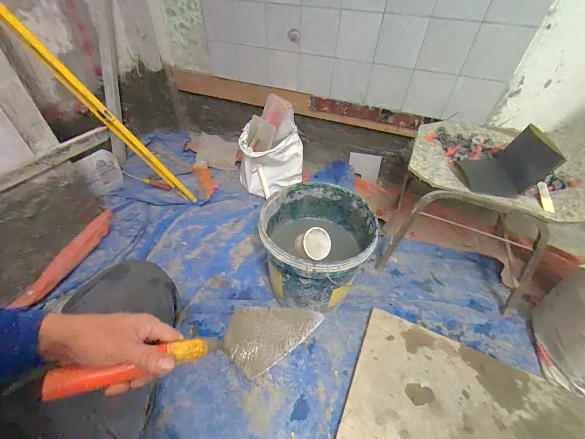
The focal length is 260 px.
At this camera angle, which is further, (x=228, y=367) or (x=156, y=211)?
(x=156, y=211)

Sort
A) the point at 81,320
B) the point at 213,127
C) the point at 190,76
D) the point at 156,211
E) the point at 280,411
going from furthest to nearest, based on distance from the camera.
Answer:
the point at 213,127, the point at 190,76, the point at 156,211, the point at 280,411, the point at 81,320

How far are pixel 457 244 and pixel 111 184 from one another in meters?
1.468

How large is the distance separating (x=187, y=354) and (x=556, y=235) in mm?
1525

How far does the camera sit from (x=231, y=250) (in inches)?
39.78

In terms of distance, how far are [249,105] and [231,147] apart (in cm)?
23.4

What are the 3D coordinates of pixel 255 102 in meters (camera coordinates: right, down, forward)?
(-0.178, -0.567, 1.258)

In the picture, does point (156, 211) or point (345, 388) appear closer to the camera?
point (345, 388)

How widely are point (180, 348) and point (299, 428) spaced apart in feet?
1.511

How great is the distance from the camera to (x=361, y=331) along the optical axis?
2.579 feet

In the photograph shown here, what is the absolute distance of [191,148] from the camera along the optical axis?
1444 mm

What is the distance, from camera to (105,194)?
111.6 centimetres

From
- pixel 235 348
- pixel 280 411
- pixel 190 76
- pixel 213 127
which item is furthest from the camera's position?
pixel 213 127

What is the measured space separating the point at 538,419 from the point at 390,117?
1050mm

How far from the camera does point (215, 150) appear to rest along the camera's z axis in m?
1.432

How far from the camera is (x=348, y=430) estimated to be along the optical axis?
1.978 ft

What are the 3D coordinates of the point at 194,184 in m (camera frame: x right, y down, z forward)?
(-0.457, -0.162, 1.209)

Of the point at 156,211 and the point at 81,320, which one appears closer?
the point at 81,320

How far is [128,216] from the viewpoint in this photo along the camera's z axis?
3.523ft

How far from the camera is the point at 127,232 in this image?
992 millimetres

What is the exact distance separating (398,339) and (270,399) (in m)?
0.394

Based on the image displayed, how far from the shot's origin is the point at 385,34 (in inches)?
35.69

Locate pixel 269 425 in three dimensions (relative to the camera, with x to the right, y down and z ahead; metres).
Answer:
(-0.056, 0.494, 0.623)
